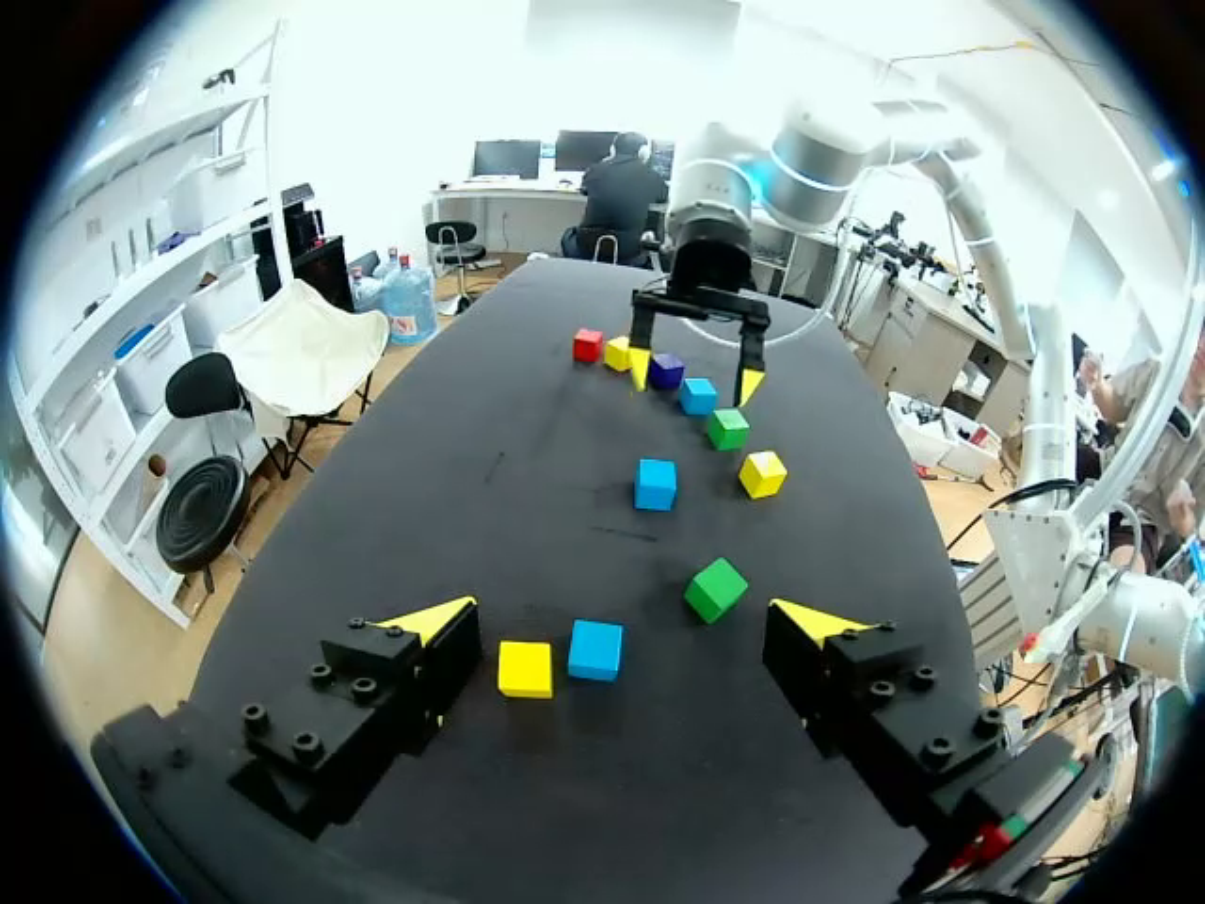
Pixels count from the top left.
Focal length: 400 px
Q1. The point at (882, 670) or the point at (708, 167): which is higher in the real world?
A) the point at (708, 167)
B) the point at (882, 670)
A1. A

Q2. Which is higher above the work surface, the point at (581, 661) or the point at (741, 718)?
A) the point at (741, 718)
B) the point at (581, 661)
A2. B

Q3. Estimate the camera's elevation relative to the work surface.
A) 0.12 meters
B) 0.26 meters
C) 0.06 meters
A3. B

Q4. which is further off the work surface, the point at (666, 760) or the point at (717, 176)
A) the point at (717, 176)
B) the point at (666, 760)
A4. A

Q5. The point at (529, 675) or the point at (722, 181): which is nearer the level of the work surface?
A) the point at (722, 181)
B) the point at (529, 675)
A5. B

